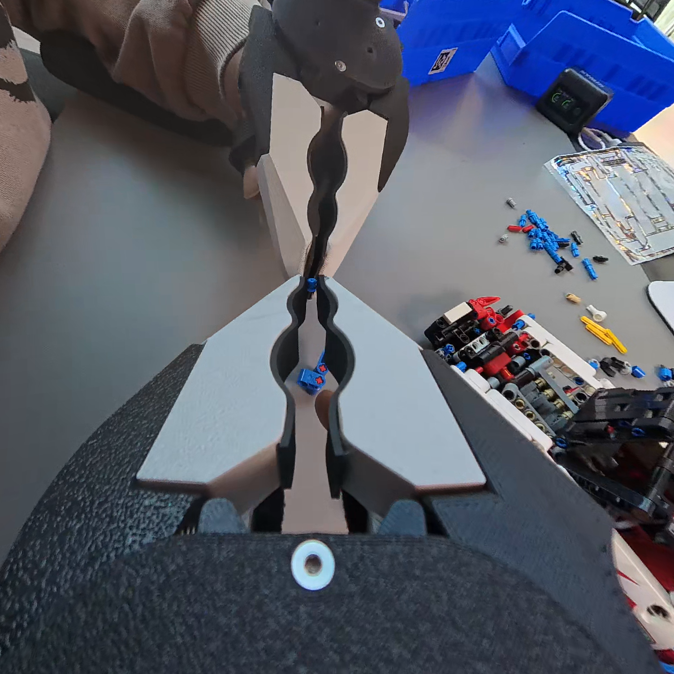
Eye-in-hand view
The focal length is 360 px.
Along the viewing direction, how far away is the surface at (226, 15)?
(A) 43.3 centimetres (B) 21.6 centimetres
(B) 21.6 centimetres
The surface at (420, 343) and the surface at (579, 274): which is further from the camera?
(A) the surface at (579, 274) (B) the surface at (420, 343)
(A) the surface at (579, 274)
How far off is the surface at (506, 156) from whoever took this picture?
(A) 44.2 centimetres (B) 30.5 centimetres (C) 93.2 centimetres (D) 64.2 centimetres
(A) 44.2 centimetres
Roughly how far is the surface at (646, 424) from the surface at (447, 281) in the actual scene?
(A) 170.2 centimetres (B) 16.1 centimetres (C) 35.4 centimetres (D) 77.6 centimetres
(B) 16.1 centimetres
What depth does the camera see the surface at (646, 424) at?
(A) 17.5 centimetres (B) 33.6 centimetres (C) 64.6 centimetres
(A) 17.5 centimetres
